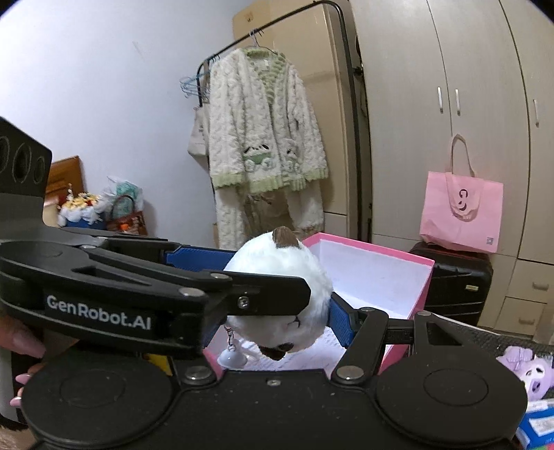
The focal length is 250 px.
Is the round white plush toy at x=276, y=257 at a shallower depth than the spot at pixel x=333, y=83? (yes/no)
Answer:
Yes.
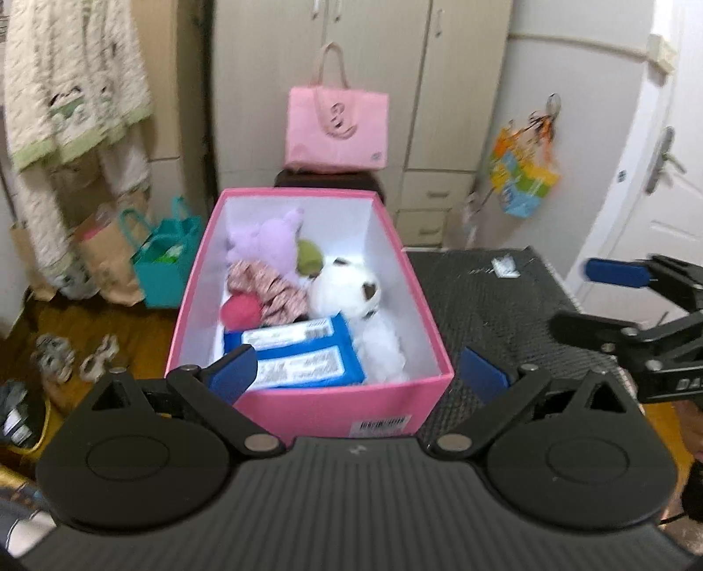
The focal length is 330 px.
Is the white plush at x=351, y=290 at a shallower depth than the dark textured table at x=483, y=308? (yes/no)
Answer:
Yes.
